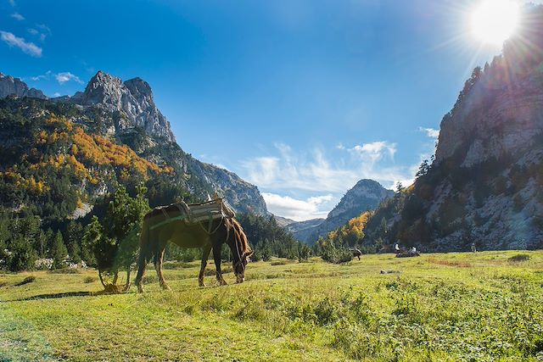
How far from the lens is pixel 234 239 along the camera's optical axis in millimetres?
19828

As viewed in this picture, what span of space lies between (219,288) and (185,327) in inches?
251

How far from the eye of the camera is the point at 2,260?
76.9m

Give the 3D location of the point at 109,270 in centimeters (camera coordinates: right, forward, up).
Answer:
(-1270, 2653, -700)

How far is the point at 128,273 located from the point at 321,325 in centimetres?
1912

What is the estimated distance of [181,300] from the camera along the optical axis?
13688 mm

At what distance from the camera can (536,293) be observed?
17.3m

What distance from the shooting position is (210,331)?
10.3m

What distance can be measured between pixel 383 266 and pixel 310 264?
44.8 feet

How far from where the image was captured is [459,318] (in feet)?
40.8

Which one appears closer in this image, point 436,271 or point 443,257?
point 436,271

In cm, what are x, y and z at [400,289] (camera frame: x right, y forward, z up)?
(706, 1855, -596)

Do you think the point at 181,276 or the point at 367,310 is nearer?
the point at 367,310

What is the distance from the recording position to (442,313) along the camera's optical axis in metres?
13.0

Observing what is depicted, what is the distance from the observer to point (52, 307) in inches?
497

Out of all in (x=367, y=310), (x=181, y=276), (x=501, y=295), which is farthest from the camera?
(x=181, y=276)

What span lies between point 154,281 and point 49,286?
12.3 metres

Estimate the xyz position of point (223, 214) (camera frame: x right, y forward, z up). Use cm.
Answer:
(-278, 1959, -197)

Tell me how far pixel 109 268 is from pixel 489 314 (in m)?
25.1

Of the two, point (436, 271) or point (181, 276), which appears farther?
point (181, 276)

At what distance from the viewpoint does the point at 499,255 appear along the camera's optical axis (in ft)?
167

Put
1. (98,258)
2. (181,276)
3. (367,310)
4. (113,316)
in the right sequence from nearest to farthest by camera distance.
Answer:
(113,316)
(367,310)
(98,258)
(181,276)

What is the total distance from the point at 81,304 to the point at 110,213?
15399mm
